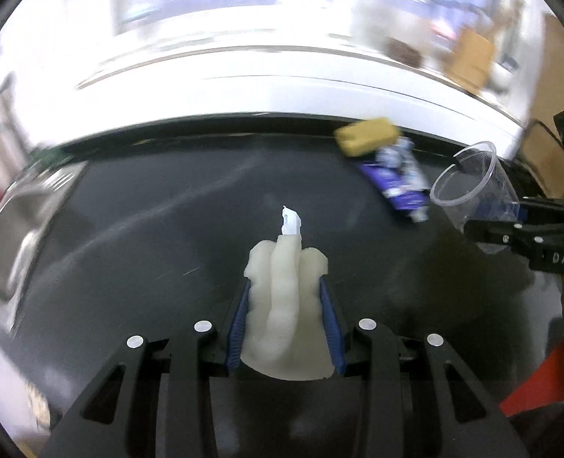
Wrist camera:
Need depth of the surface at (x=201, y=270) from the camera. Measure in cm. 24.6 cm
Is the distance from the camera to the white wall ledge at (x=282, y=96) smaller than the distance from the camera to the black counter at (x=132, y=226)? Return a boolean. false
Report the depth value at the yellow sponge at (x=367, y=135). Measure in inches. 13.7 in
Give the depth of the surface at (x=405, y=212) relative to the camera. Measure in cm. 29.0 cm
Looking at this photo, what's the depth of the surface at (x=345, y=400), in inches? 6.8 in
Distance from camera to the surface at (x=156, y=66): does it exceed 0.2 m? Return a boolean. true
